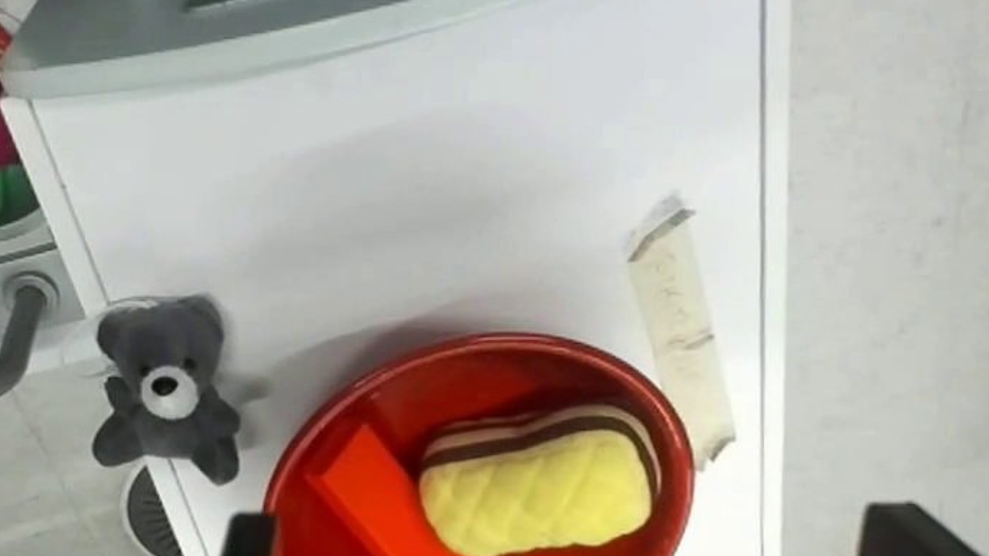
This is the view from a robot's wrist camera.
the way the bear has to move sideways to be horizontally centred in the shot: right.
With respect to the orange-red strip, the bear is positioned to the left in the frame.
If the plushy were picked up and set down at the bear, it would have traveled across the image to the left.
